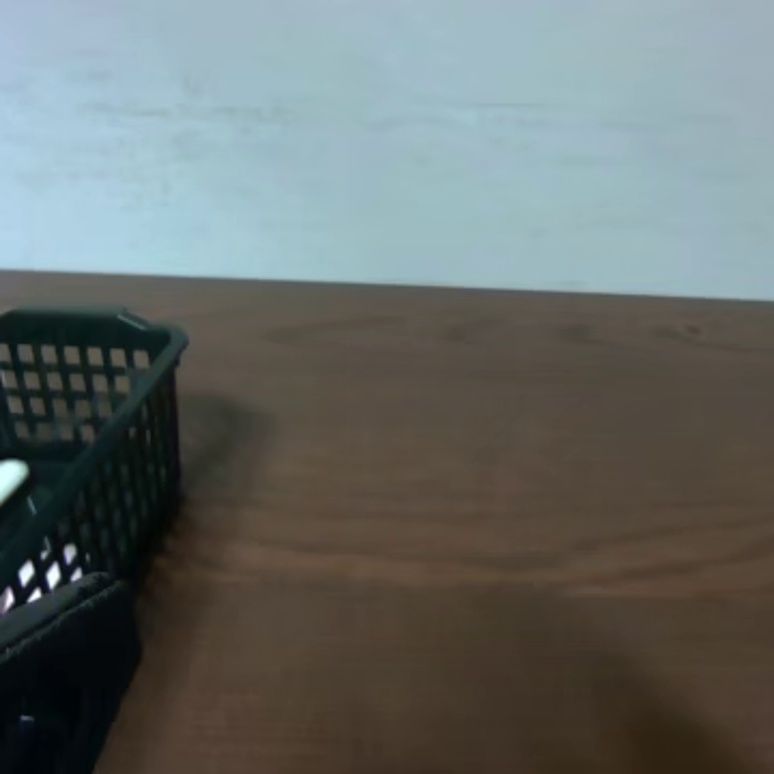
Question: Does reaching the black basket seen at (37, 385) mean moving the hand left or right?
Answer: left

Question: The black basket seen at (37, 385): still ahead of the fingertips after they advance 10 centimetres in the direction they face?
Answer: Yes

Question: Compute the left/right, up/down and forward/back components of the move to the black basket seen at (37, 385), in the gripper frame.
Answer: Left: 22.8 centimetres, then down: 8.4 centimetres, then forward: 26.5 centimetres

